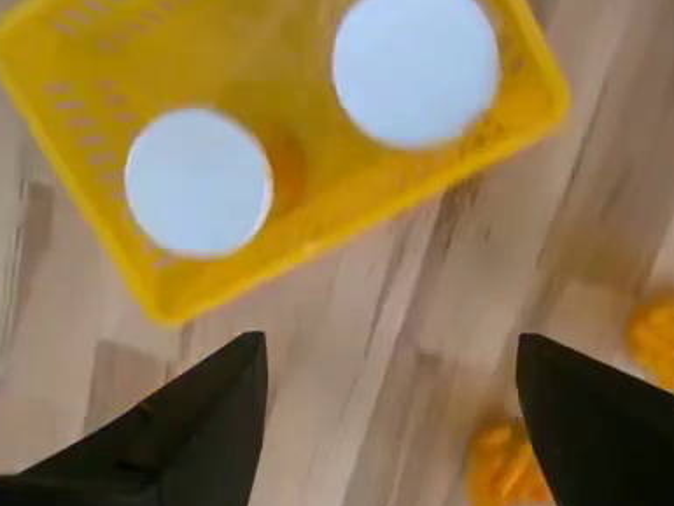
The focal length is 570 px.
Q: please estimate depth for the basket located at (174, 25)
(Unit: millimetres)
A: 224 mm
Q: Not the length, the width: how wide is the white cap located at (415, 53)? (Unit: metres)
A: 0.045 m
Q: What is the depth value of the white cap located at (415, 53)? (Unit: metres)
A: 0.155 m
